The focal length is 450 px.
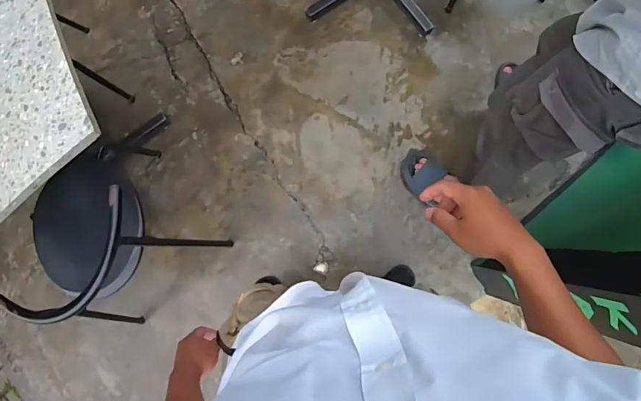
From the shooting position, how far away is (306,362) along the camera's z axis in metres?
0.344

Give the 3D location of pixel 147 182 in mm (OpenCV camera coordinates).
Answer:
(-622, -57, 1524)

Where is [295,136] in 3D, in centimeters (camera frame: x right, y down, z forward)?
(-8.8, -22.0, 154.4)

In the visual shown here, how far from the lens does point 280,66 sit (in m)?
1.566

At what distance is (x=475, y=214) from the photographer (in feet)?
1.638

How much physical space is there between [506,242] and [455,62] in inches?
48.91

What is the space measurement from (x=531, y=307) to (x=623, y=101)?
381 millimetres

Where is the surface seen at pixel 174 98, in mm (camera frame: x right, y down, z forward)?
(-546, -366, 1574)

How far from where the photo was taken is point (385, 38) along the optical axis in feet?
5.137

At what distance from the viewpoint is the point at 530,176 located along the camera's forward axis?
1.509 meters

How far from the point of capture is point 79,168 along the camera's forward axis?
43.44 inches

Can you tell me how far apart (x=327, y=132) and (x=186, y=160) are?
1.679ft

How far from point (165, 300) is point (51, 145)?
2.942ft

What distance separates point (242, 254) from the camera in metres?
1.544

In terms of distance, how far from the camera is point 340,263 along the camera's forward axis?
149.9 centimetres

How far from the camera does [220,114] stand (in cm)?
157.8
